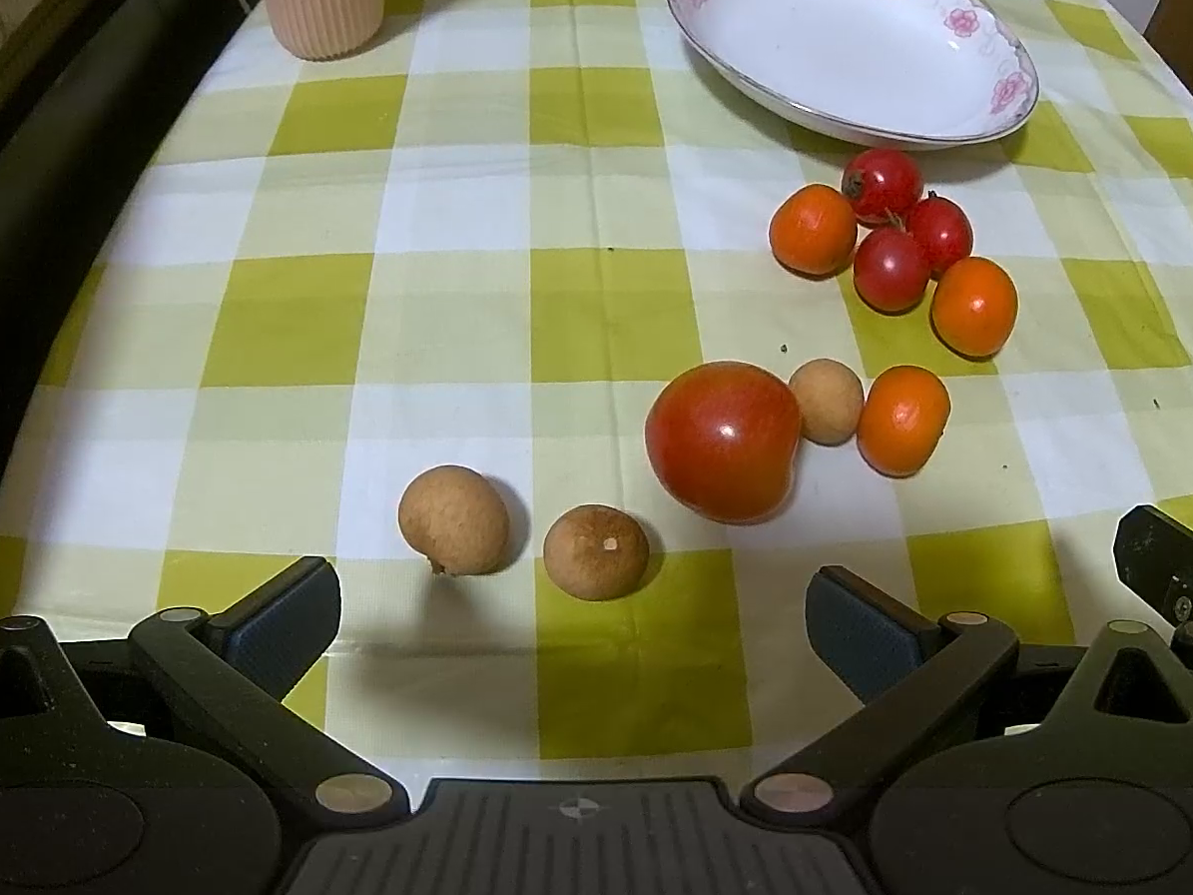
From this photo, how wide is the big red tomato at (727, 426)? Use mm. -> 40mm
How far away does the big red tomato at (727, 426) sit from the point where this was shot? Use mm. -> 183mm
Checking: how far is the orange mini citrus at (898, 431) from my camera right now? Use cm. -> 19.9cm
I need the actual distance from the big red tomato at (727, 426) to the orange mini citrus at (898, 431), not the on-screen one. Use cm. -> 5.7cm
